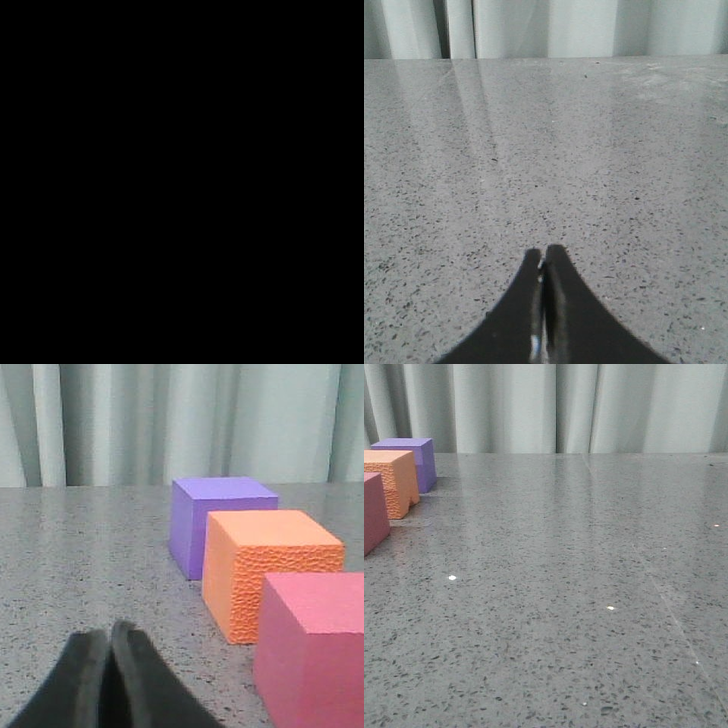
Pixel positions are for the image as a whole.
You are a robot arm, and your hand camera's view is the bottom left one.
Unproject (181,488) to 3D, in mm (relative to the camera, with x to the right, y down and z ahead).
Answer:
(-1, -42, 432)

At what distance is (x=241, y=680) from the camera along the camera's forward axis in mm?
306

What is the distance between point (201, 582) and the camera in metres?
0.420

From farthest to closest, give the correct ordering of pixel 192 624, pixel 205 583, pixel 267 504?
pixel 267 504 → pixel 205 583 → pixel 192 624

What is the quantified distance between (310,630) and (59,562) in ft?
0.821

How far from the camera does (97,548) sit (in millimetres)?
472

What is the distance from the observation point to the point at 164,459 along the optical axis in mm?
688

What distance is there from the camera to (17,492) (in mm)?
617

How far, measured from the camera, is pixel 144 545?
48.4 centimetres

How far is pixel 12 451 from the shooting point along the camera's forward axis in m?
0.630

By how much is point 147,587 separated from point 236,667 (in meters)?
0.108

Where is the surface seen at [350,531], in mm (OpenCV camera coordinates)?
(147, -13, 543)

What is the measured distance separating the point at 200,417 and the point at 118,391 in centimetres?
9.8

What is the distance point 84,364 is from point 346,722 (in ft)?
1.640

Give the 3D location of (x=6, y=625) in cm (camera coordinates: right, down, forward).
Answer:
(-10.4, 4.8, 34.0)

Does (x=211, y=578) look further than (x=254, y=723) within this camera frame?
Yes

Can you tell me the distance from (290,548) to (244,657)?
64 mm

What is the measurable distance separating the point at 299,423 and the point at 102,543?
316 mm

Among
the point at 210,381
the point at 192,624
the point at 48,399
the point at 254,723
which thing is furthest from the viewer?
the point at 210,381

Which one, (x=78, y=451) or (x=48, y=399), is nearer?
(x=48, y=399)

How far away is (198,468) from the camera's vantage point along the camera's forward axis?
68.4 centimetres

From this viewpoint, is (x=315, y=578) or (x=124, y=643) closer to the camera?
(x=124, y=643)

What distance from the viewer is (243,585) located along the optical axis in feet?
1.074
